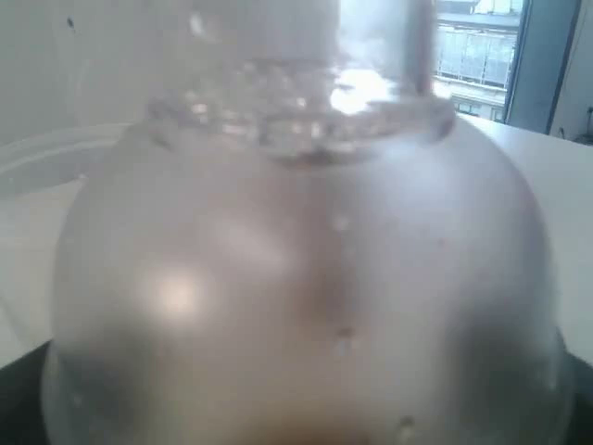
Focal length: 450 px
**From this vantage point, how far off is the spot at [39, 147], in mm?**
512 millimeters

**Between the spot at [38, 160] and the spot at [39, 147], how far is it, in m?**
0.015 meters

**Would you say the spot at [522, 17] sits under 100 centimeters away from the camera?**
No

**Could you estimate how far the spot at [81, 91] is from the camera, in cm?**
51.8 centimeters

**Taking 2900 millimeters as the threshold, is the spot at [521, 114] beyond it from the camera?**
No

